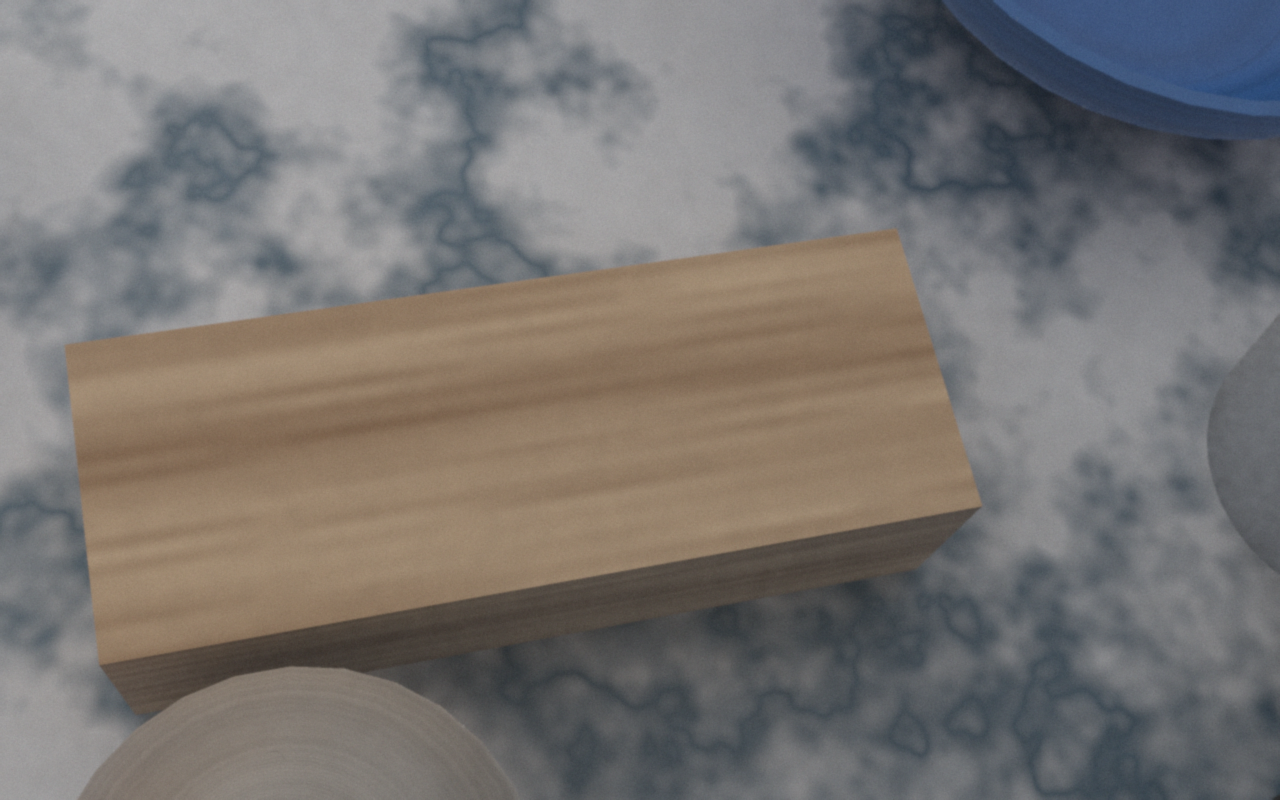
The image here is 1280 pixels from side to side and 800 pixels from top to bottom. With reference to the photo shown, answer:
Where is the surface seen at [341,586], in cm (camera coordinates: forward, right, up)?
(23.6, -4.3, -2.7)

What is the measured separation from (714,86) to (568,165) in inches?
1.36

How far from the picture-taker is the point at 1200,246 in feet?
1.051

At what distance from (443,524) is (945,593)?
95mm

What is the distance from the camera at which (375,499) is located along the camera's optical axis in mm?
241

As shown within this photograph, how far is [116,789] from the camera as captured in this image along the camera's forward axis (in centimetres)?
20.3

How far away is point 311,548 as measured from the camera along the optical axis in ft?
0.778

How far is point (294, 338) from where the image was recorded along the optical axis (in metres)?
0.249

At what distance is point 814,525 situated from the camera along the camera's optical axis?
0.818 ft

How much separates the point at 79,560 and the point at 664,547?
0.321 feet

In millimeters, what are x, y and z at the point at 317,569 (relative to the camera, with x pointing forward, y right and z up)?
(236, -47, -24)

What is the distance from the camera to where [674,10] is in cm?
32.4

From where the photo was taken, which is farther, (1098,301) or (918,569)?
(1098,301)

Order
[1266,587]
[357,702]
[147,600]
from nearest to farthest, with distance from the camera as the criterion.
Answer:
[357,702]
[147,600]
[1266,587]

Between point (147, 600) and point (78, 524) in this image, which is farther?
point (78, 524)

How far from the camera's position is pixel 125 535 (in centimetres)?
23.4

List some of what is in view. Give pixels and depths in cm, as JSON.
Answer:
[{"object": "block", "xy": [508, 462], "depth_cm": 24.6}]
